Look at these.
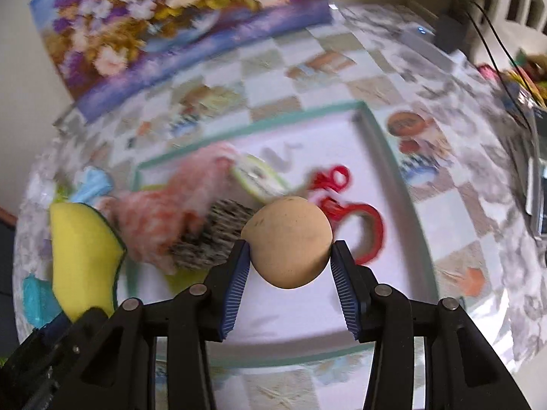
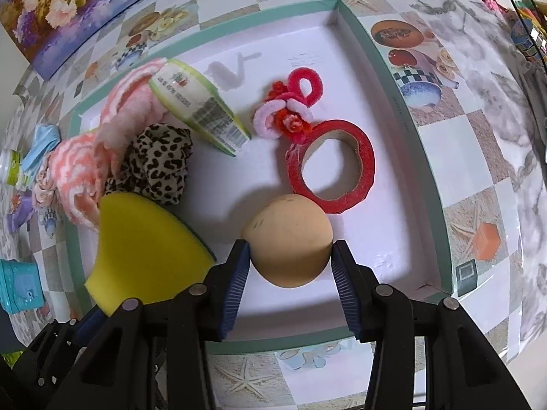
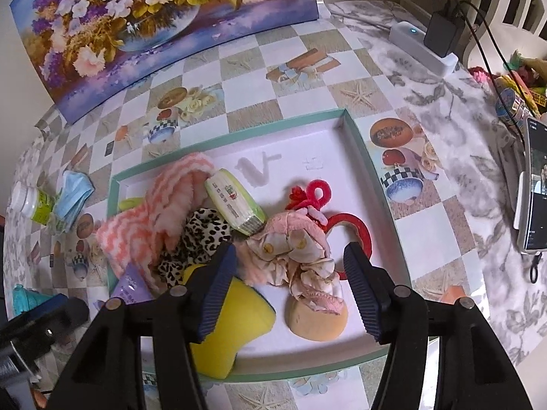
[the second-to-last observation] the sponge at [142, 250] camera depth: 99mm.
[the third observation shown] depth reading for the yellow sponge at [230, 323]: 143mm.
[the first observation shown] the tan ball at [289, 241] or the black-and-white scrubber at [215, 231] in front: The tan ball.
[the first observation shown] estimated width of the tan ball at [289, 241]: 46mm.
